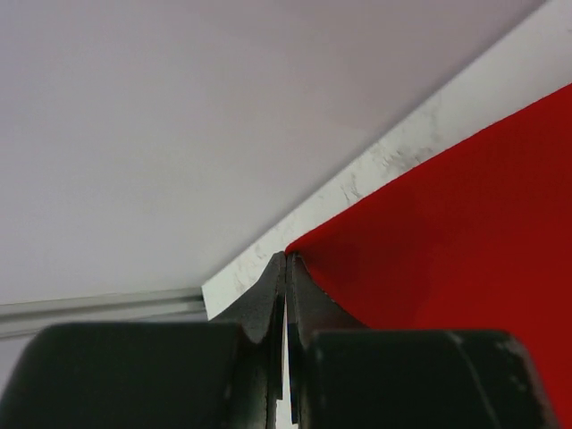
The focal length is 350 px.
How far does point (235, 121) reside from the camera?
0.207 metres

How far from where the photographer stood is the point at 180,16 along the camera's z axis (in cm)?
14.2

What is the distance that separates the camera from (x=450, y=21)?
18.5 cm

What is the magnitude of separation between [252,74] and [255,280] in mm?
240

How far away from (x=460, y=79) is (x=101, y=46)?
0.202 metres

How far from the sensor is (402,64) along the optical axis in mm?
204

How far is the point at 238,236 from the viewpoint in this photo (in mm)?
360

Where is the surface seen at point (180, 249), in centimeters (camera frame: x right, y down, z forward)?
(-11.1, 3.4, 35.1)

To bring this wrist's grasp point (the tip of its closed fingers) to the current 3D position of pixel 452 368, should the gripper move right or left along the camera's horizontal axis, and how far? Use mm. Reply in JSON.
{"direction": "right", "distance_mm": 16}

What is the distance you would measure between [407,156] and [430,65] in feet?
0.199

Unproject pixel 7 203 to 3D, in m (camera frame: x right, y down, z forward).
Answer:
(-0.174, -0.008, 0.212)

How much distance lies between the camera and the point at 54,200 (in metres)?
0.224

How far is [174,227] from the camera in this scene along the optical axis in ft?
0.998

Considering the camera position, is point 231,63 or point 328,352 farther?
point 231,63

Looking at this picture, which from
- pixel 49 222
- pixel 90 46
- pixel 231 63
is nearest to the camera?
pixel 90 46

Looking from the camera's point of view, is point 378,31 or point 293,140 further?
point 293,140

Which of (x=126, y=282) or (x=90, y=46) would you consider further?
(x=126, y=282)

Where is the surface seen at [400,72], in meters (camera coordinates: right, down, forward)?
(0.066, -0.087, 0.210)

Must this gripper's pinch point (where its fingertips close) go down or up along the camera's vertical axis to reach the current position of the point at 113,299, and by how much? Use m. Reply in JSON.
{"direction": "down", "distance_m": 0.080}

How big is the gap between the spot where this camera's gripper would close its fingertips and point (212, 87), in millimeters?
98

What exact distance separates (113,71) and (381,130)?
0.180m

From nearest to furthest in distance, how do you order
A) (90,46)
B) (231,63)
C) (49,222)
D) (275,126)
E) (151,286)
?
(90,46)
(231,63)
(275,126)
(49,222)
(151,286)

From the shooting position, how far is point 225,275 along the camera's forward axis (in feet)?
1.368

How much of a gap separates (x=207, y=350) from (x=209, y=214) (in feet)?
0.907

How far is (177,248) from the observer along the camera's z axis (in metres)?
0.344

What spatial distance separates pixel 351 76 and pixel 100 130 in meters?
0.142

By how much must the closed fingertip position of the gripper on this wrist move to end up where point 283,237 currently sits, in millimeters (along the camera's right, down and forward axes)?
(-5, 2, 191)
